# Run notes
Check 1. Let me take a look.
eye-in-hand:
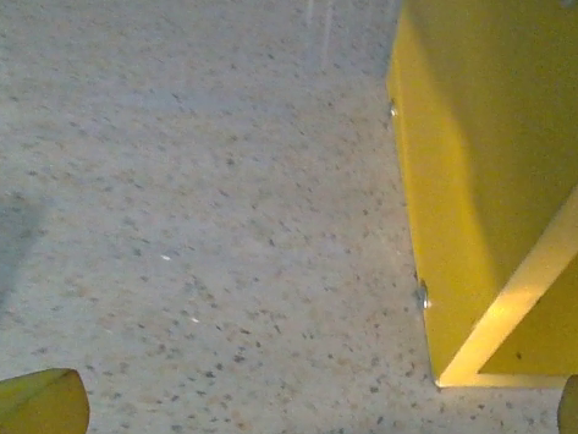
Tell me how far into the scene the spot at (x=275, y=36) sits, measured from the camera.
339 millimetres
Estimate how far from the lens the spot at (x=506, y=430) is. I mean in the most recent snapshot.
168 millimetres
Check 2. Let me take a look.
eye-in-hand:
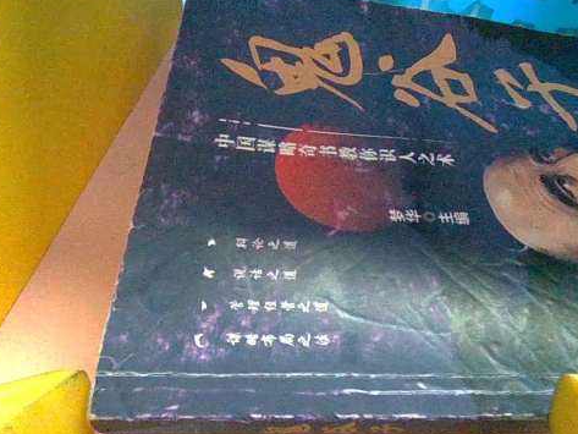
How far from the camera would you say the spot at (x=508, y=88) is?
156 millimetres
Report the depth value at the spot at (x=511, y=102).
152 millimetres
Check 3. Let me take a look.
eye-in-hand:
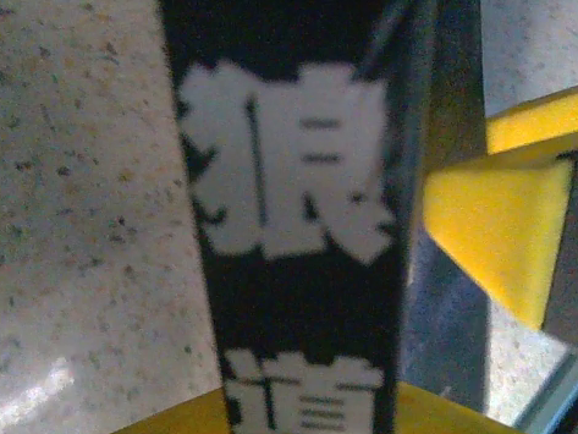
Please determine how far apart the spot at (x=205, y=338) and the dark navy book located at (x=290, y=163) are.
108 millimetres
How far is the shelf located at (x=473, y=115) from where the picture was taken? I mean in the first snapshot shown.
154 millimetres
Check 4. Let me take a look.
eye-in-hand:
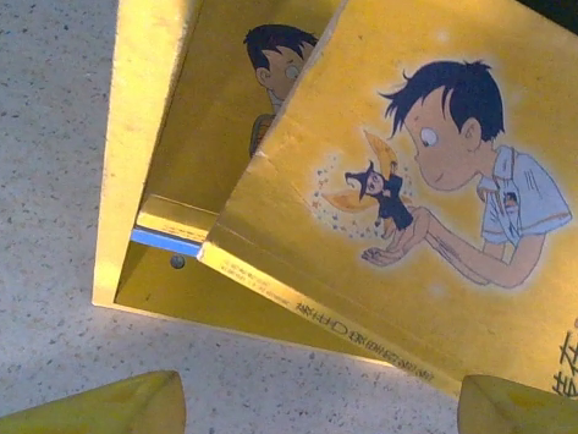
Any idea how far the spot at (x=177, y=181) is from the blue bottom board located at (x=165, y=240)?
24 millimetres
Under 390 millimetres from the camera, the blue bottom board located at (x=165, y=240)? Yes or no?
Yes
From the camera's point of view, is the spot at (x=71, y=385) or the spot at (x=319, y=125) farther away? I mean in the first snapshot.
The spot at (x=319, y=125)
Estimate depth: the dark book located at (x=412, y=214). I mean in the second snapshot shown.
120 millimetres
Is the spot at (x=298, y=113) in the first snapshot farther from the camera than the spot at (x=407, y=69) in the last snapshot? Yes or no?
Yes
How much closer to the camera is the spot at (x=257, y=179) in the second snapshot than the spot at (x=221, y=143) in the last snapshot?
69 millimetres
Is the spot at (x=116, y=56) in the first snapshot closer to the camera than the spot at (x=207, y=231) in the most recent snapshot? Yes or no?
No
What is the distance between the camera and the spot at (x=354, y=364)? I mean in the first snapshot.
184 millimetres
